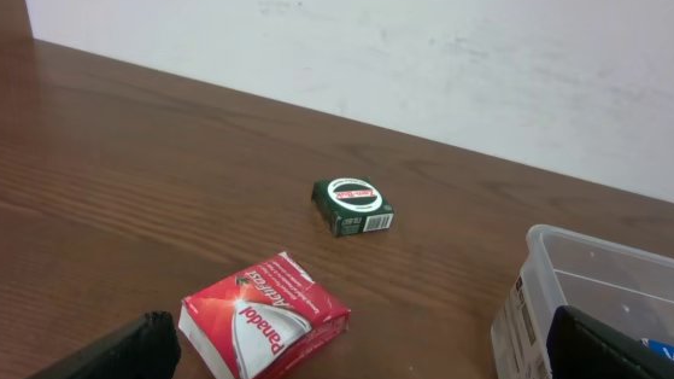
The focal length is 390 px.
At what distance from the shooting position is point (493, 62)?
0.54 m

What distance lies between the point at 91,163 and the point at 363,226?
0.915ft

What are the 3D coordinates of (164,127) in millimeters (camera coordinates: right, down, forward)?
(-210, -76, 487)

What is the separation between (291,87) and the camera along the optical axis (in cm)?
60.7

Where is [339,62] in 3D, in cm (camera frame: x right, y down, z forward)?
(0.4, -18.6, 57.4)

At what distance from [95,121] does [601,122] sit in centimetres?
67.9

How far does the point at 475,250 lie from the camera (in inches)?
15.86

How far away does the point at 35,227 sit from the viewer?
12.47 inches

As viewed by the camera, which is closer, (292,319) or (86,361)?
(86,361)

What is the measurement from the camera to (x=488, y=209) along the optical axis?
0.47 m

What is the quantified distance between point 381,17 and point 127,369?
0.54m

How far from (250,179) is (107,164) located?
5.52 inches

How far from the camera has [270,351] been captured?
0.741 ft

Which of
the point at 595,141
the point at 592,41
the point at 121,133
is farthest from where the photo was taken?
the point at 595,141

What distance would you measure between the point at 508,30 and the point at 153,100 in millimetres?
487

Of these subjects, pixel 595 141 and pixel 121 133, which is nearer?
pixel 121 133

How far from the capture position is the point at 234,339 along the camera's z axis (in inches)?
8.98

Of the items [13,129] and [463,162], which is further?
[463,162]

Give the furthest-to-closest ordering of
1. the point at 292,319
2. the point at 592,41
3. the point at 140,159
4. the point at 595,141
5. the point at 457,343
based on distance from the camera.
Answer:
1. the point at 595,141
2. the point at 592,41
3. the point at 140,159
4. the point at 457,343
5. the point at 292,319

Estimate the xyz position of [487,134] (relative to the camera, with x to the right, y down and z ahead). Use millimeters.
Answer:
(234, -85, 596)

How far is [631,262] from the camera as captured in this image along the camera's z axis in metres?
0.28

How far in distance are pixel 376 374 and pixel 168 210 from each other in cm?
23.2

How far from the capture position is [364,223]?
14.95 inches
